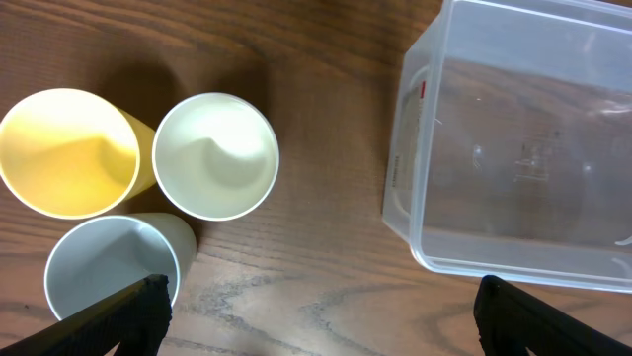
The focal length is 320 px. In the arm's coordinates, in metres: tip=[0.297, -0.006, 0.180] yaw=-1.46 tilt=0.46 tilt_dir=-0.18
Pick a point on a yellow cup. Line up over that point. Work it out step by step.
Yellow cup: pixel (75, 143)
Spot straight below the gripper: (287, 212)
Error right in the picture ≈ -0.159 m
Error up in the picture ≈ 0.055 m
Picture right, in the arm's axes = (cos(yaw), sin(yaw)) = (cos(-1.46), sin(-1.46)) = (0.111, -0.994)
Picture up, in the arm's axes = (-sin(yaw), cos(yaw)) = (0.994, 0.111)
Move = error right × picture right + error up × picture up = -0.159 × (0.111, -0.994) + 0.055 × (0.994, 0.111) = (0.037, 0.164) m
Goal = tip + move = (0.297, -0.006) + (0.037, 0.164) = (0.334, 0.158) m
Distance to move = √(0.037² + 0.164²) = 0.168 m
Lined up already (within 0.02 m)? 0.168 ≥ 0.02, so no
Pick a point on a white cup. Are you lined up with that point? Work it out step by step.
White cup: pixel (121, 247)
Spot straight below the gripper: (287, 212)
Error right in the picture ≈ -0.133 m
Error up in the picture ≈ -0.025 m
Picture right, in the arm's axes = (cos(yaw), sin(yaw)) = (cos(-1.46), sin(-1.46)) = (0.111, -0.994)
Picture up, in the arm's axes = (-sin(yaw), cos(yaw)) = (0.994, 0.111)
Move = error right × picture right + error up × picture up = -0.133 × (0.111, -0.994) + (-0.025) × (0.994, 0.111) = (-0.040, 0.129) m
Goal = tip + move = (0.297, -0.006) + (-0.040, 0.129) = (0.257, 0.123) m
Distance to move = √((-0.040)² + 0.129²) = 0.135 m
Lined up (within 0.02 m)? 0.135 ≥ 0.02, so no
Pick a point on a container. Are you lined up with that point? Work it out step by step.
Container: pixel (508, 192)
Spot straight below the gripper: (287, 212)
Error right in the picture ≈ 0.213 m
Error up in the picture ≈ 0.018 m
Picture right, in the arm's axes = (cos(yaw), sin(yaw)) = (cos(-1.46), sin(-1.46)) = (0.111, -0.994)
Picture up, in the arm's axes = (-sin(yaw), cos(yaw)) = (0.994, 0.111)
Move = error right × picture right + error up × picture up = 0.213 × (0.111, -0.994) + 0.018 × (0.994, 0.111) = (0.042, -0.210) m
Goal = tip + move = (0.297, -0.006) + (0.042, -0.210) = (0.339, -0.216) m
Distance to move = √(0.042² + (-0.210)²) = 0.214 m
Lined up (within 0.02 m)? 0.214 ≥ 0.02, so no
